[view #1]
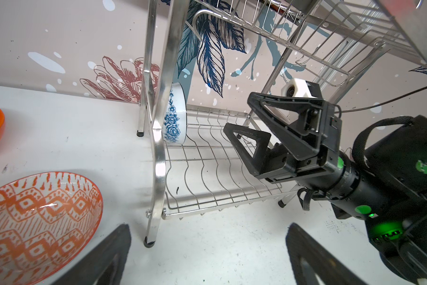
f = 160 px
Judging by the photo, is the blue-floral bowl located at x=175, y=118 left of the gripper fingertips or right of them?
left
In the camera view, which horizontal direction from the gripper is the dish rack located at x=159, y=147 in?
left
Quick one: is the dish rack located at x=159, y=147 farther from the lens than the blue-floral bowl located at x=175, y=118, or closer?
closer
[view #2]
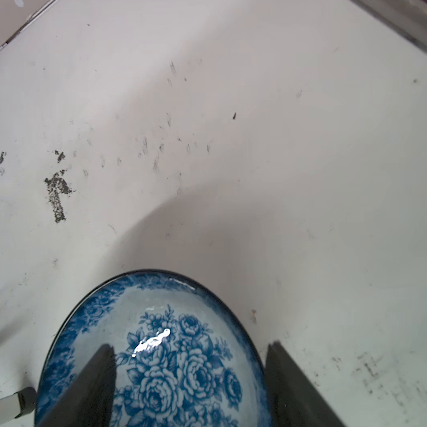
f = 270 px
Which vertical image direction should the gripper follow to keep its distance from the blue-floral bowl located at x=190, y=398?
up
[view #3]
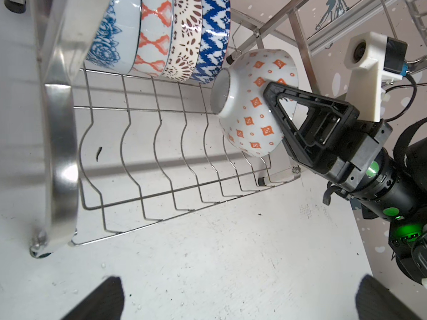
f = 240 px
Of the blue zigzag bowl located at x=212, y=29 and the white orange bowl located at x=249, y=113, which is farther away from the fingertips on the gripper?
blue zigzag bowl
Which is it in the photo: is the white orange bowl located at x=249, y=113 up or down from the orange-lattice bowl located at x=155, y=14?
down
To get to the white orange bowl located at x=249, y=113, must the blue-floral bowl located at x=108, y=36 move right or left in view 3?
right
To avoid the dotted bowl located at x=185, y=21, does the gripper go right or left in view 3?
right
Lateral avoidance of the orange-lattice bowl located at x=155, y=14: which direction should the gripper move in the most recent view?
right
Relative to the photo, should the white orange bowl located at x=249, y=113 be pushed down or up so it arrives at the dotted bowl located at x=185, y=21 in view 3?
up
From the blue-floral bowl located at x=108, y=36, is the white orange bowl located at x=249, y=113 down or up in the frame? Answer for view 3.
down
